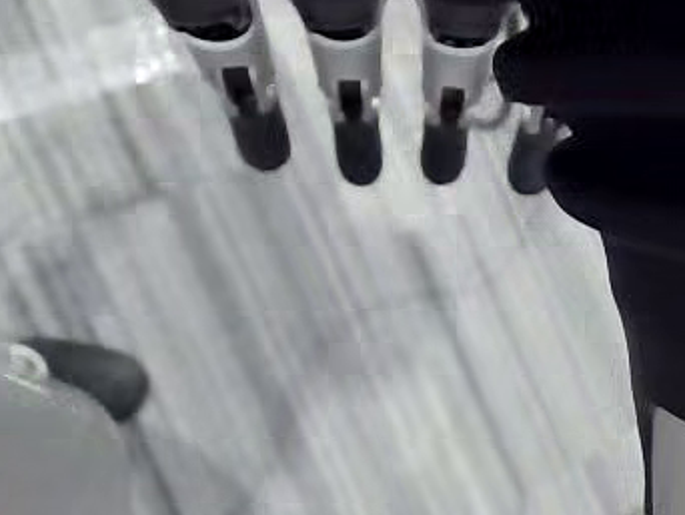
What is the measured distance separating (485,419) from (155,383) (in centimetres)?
33.5

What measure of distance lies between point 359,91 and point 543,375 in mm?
569

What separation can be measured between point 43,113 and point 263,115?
0.467 meters

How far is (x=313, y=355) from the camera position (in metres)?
0.591

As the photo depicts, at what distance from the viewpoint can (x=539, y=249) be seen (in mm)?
676

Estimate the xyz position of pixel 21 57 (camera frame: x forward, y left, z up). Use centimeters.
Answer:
(55.8, 27.0, 16.8)

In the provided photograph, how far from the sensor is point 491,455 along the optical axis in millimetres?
626

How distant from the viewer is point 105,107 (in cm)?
57.7

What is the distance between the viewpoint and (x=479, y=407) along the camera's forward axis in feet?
2.067

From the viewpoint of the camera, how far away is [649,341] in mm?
72

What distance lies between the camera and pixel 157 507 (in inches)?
20.96

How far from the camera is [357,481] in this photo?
1.914 ft

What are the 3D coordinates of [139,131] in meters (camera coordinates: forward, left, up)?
(0.581, 0.182, 0.113)

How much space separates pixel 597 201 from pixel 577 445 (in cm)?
67.5

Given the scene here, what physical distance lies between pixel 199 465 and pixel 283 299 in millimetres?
169

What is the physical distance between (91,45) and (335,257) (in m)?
0.285

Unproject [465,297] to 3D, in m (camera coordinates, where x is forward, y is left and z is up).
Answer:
(0.645, -0.135, -0.044)

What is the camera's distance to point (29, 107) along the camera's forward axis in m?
0.559
